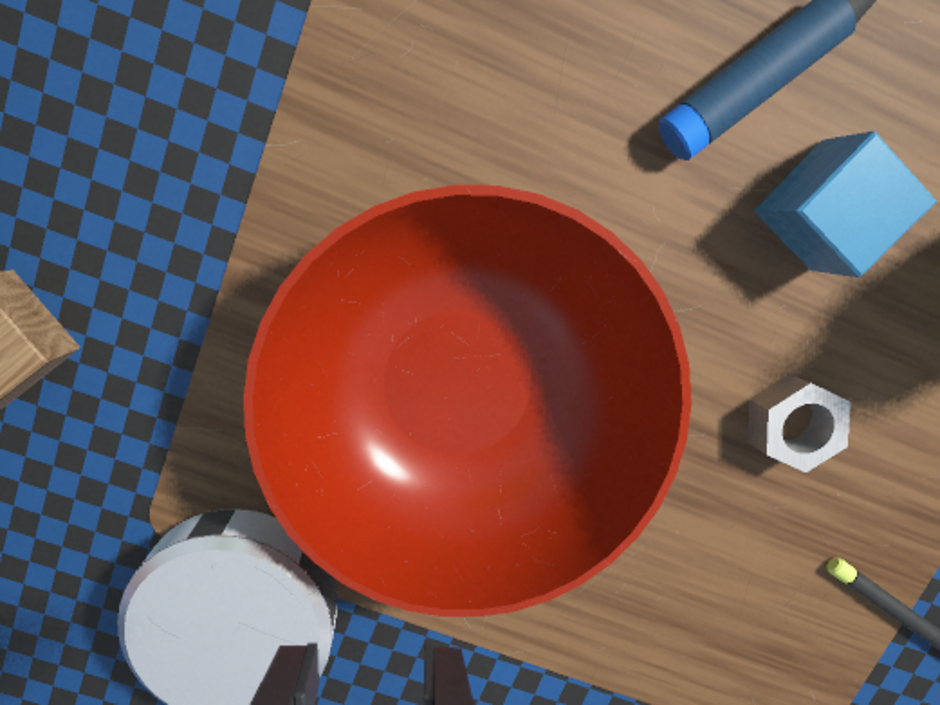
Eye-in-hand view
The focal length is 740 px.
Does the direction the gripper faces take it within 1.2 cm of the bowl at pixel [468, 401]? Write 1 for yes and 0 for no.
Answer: 0
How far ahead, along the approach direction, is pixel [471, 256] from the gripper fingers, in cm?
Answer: About 15.9 cm.
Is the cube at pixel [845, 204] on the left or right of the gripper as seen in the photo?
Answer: That's right.
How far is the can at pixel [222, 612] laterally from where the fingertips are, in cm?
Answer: Around 6.9 cm to the left.
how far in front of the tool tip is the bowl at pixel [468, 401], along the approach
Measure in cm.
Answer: 16.9 cm ahead.
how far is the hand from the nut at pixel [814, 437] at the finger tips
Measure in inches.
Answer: 9.4 in, roughly.
